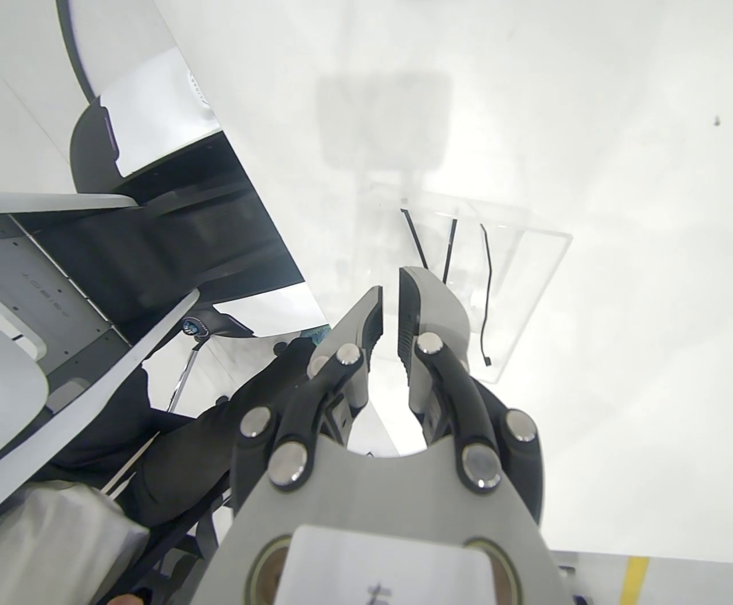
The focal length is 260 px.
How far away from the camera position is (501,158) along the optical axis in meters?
0.133

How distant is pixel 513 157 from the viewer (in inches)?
5.17

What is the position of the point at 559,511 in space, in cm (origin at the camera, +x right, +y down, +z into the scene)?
(18.1, 24.2, 27.0)

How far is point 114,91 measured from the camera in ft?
1.513

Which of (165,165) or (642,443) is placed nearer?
(642,443)

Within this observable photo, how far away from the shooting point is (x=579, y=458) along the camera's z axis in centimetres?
22.9

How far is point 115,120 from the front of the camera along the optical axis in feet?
1.548

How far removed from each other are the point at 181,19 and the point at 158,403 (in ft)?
7.007

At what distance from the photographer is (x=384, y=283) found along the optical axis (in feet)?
0.582

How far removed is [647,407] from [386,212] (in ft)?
0.790

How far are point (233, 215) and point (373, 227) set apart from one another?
1.643 ft

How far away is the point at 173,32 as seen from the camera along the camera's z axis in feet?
0.420

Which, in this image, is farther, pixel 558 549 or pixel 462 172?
pixel 558 549

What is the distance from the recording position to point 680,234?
0.136 m

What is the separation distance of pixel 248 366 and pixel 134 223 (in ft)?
3.246

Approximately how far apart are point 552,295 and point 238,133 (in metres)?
0.214

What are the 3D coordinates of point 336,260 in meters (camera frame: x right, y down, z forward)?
(-0.036, -0.015, 0.175)

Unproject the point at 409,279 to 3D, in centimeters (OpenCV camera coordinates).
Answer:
(0.9, -0.2, 10.9)

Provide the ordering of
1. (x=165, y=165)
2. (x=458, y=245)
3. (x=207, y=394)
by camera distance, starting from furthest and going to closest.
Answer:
(x=207, y=394) > (x=165, y=165) > (x=458, y=245)

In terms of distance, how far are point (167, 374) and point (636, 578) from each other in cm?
314.1

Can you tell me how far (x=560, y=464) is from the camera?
0.776 ft

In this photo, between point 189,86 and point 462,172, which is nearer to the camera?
point 462,172

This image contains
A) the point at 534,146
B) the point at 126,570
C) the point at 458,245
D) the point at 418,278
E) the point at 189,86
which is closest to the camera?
the point at 418,278
